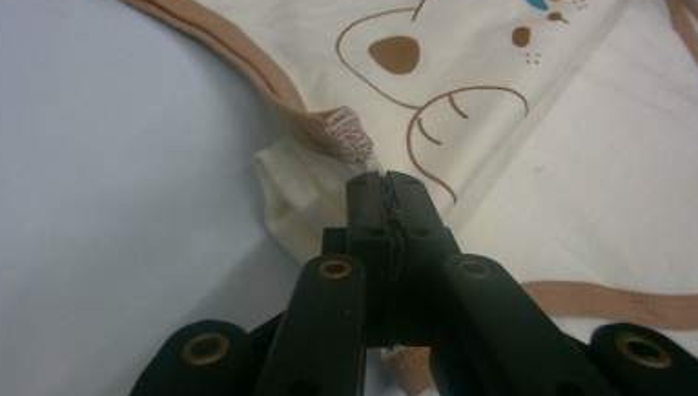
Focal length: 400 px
Along the camera's viewing axis, the point at x=230, y=64 is 6 in out.
Looking at the point at x=516, y=156 and the point at x=44, y=378, the one further back is the point at x=516, y=156.
The vector from the point at x=44, y=378 to the point at x=516, y=156 has a length of 7 in.
Relative to the camera, the point at x=558, y=79 sits at a depth of 7 in.
The picture puts the point at x=44, y=154 at a depth of 5 in.
Relative to the camera, the point at x=194, y=19 sits at a depth of 6 in.
